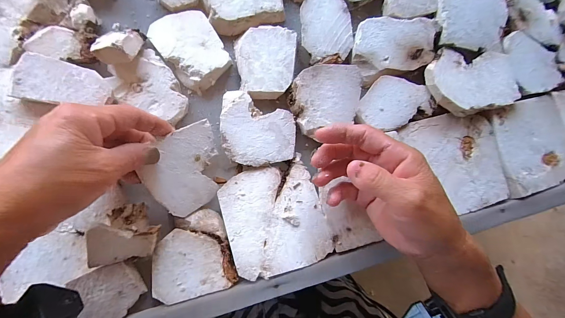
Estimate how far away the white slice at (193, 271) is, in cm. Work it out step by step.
Edges: (152, 269), (235, 269)
True span ≈ 8.0 cm
Apparent span = 235 - 152 = 83 px
Focal length ≈ 270 px
Depth = focal length * true span / apparent span = 270 * 8.0 / 83 = 26.0 cm
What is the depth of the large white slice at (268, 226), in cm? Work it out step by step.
Edges: (257, 168), (290, 271)
True span ≈ 10.9 cm
Apparent span = sqrt((290 - 257)^2 + (271 - 168)^2) = 108 px
Depth = focal length * true span / apparent span = 270 * 10.9 / 108 = 27.2 cm
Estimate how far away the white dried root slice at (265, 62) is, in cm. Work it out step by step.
Edges: (265, 25), (265, 99)
True span ≈ 8.1 cm
Apparent span = 99 - 25 = 74 px
Depth = focal length * true span / apparent span = 270 * 8.1 / 74 = 29.6 cm
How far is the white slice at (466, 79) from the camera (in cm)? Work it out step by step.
Edges: (425, 82), (516, 82)
True span ≈ 10.2 cm
Apparent span = 516 - 425 = 91 px
Depth = focal length * true span / apparent span = 270 * 10.2 / 91 = 30.3 cm
